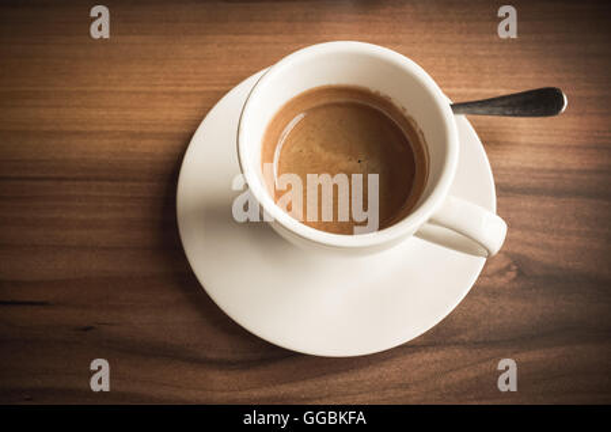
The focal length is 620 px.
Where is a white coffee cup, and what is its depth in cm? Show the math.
Position in the image: (403, 95)
Endpoints: (265, 74), (504, 234)
Size in the image = sqrt((504 - 265)^2 + (234 - 74)^2) = 288 px
True size: about 11.2 cm
Depth = focal length * true size / size in the image = 620 * 11.2 / 288 = 24.1 cm
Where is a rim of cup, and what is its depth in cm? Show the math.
Position in the image: (367, 237)
Endpoints: (239, 131), (454, 166)
Size in the image = sqrt((454 - 239)^2 + (166 - 131)^2) = 218 px
True size: about 7.9 cm
Depth = focal length * true size / size in the image = 620 * 7.9 / 218 = 22.5 cm
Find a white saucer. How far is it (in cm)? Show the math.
Position in the image: (312, 279)
Endpoints: (179, 216), (459, 300)
Size in the image = sqrt((459 - 179)^2 + (300 - 216)^2) = 292 px
True size: about 12.7 cm
Depth = focal length * true size / size in the image = 620 * 12.7 / 292 = 27.0 cm
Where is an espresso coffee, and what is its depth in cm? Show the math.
Position in the image: (345, 154)
Endpoints: (264, 137), (425, 180)
Size in the image = sqrt((425 - 264)^2 + (180 - 137)^2) = 167 px
True size: about 7.4 cm
Depth = focal length * true size / size in the image = 620 * 7.4 / 167 = 27.5 cm
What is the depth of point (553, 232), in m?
0.302
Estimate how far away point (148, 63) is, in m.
0.319
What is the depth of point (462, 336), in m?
0.295
